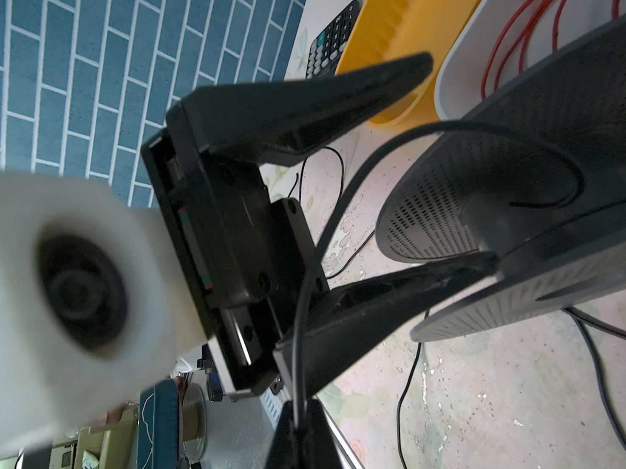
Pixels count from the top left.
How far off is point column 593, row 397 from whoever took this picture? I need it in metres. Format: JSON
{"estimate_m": 0.225}
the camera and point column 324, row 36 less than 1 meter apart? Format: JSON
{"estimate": true}
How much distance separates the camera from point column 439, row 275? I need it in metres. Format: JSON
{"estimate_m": 0.092}
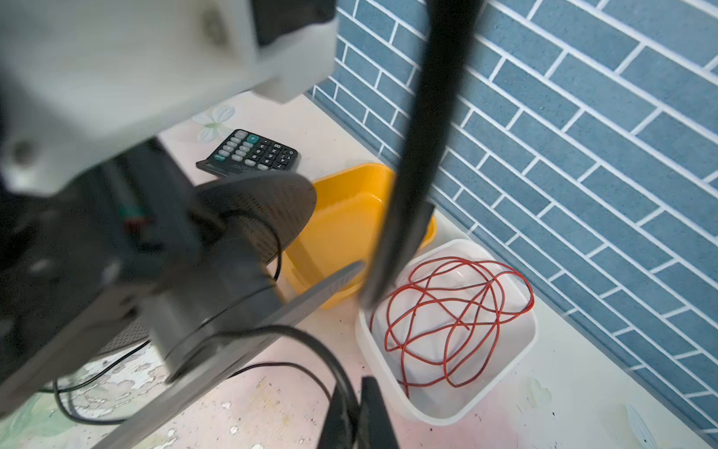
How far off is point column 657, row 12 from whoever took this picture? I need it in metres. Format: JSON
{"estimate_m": 0.330}
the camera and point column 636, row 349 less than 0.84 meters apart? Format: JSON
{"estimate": true}
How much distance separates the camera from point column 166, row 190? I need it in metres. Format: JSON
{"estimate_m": 0.087}
